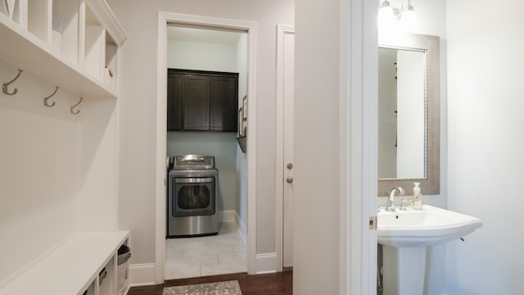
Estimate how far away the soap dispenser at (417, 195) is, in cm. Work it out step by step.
Edges: (417, 182), (417, 209)
Real span ≈ 19.0 cm
Span in the image = 209 - 182 = 27 px
Focal length ≈ 260 px
Depth = focal length * real span / span in the image = 260 * 19.0 / 27 = 183.0 cm
